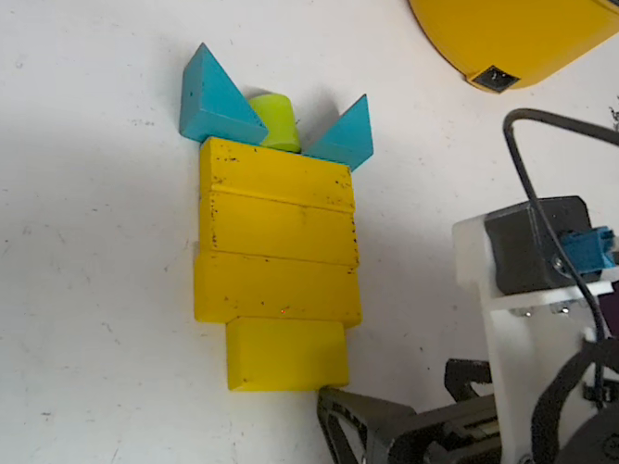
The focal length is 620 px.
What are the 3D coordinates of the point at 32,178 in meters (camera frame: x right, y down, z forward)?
(-0.129, -0.024, 0.284)

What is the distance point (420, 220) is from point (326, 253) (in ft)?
0.312

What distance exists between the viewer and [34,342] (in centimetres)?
26.3

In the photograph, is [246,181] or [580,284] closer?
[580,284]

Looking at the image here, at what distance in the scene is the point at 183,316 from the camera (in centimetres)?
30.2

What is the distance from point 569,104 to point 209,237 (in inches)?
15.69

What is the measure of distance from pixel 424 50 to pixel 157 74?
228 millimetres

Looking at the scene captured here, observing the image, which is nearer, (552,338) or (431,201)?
(552,338)

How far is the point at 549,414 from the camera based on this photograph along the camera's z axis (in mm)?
229

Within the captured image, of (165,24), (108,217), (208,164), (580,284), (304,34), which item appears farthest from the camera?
(304,34)

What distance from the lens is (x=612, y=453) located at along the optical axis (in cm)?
16.1

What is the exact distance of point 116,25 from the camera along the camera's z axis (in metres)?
0.335

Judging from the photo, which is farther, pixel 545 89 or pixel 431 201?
pixel 545 89

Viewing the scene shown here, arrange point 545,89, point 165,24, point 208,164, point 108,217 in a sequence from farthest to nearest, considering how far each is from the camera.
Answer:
point 545,89 > point 165,24 > point 208,164 > point 108,217

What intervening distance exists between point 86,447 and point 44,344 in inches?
1.69

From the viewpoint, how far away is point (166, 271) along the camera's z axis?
0.305 metres

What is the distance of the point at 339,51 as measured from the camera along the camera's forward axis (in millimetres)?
425

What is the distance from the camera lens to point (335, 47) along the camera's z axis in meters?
0.424

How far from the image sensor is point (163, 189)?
1.043ft

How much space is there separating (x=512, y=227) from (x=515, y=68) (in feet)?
0.885

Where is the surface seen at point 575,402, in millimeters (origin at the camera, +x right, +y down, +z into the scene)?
(91, 53, 224)

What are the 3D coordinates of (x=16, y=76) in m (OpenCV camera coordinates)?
(-0.144, -0.072, 0.295)

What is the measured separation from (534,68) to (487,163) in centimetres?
7.7
